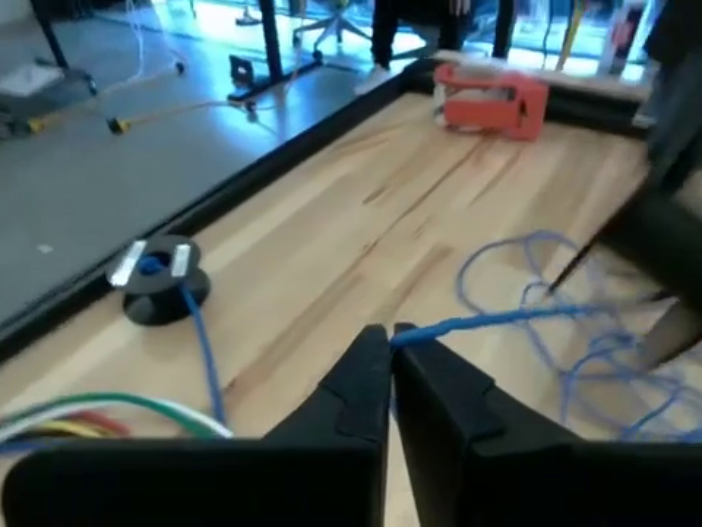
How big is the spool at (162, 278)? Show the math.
Actual span ≈ 5.3 cm
Endpoints: (124, 291), (199, 267)
Span in the image = √((199 - 124)² + (291 - 267)²) = 79 px
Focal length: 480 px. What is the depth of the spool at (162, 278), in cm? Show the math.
Distance = focal length · actual span / span in the image = 480 · 5.3 / 79 = 32.2 cm
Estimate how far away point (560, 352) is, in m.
0.313
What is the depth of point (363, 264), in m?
0.389
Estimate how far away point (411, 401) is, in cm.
8.1
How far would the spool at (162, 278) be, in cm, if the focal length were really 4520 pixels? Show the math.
Distance = focal length · actual span / span in the image = 4520 · 5.3 / 79 = 303.2 cm
